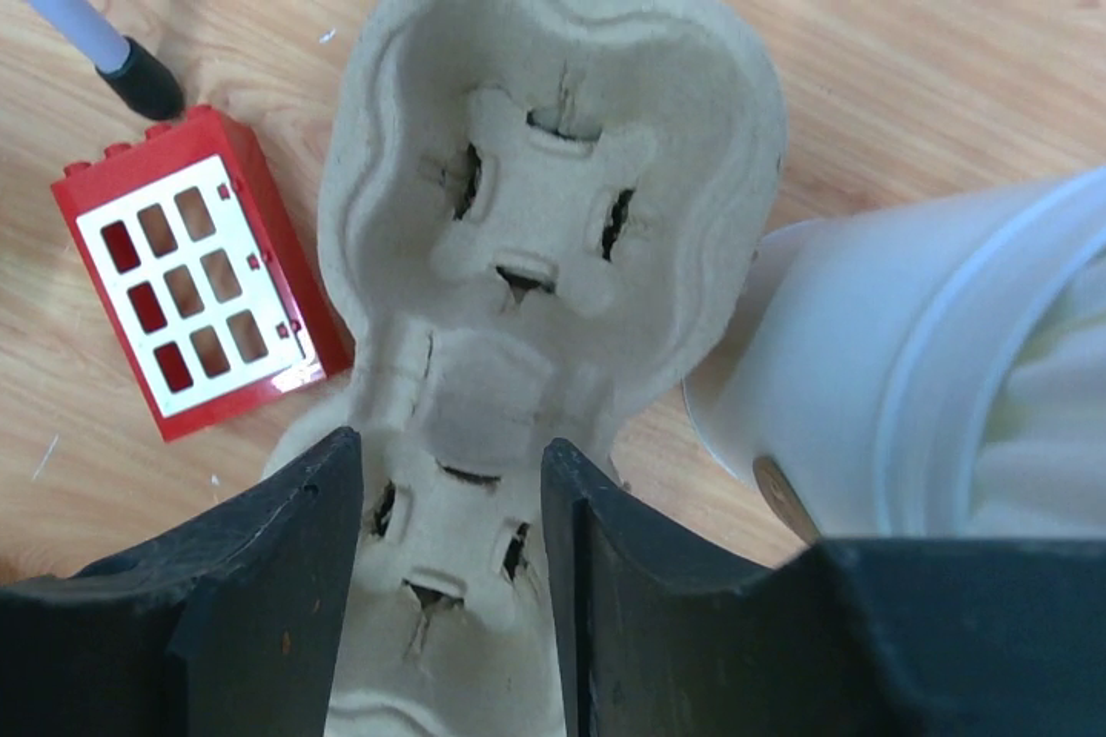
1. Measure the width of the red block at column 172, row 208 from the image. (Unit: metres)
0.068m
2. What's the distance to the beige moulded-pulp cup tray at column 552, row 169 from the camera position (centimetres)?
19.7cm
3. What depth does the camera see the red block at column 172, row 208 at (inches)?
8.5in
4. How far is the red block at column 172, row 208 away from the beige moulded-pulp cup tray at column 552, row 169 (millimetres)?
125mm
